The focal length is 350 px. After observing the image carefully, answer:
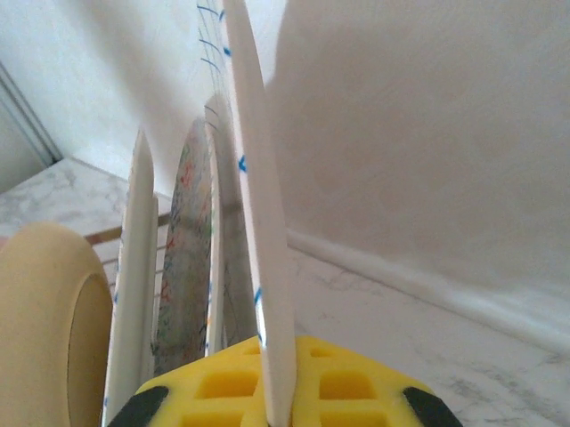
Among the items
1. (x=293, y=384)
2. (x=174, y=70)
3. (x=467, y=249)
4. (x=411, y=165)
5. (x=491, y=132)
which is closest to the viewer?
(x=293, y=384)

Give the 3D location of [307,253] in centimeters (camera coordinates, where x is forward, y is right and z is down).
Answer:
(42.3, 2.8, 4.5)

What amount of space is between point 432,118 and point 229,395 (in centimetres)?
21.8

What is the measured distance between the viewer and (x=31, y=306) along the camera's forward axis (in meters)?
0.176

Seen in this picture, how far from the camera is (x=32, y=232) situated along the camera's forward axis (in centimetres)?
21.2

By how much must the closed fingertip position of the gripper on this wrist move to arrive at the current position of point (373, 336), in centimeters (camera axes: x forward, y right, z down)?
(24.1, 8.4, 7.9)

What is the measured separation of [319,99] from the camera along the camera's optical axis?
0.272 meters

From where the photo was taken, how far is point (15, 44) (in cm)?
54.1

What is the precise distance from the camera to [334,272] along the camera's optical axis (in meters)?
0.398

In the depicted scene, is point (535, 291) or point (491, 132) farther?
point (535, 291)

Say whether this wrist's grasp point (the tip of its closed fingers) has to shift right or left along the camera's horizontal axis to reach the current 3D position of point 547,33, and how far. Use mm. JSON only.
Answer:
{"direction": "right", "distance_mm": 128}

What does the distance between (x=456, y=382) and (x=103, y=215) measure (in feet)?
1.709

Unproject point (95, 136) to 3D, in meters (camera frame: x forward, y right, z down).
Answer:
(0.580, -0.315, -0.133)

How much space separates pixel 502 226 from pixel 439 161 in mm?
67

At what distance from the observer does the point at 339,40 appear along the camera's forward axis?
9.14 inches

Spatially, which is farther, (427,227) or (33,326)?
(427,227)

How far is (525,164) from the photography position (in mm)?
214

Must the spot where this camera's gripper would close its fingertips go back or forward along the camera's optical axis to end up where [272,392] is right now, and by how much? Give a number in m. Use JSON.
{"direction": "back", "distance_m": 0.035}

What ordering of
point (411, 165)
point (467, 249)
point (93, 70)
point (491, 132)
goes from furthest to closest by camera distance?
point (93, 70) → point (467, 249) → point (411, 165) → point (491, 132)

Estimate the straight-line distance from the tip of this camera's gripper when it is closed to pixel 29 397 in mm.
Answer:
147

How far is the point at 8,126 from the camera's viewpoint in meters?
0.698

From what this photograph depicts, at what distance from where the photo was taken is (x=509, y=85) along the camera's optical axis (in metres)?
0.193

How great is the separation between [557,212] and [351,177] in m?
0.147

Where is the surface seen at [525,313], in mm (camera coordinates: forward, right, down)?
(290, 200, 81)

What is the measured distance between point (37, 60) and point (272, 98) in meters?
0.450

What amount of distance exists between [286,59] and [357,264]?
0.221 meters

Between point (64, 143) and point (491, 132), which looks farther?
point (64, 143)
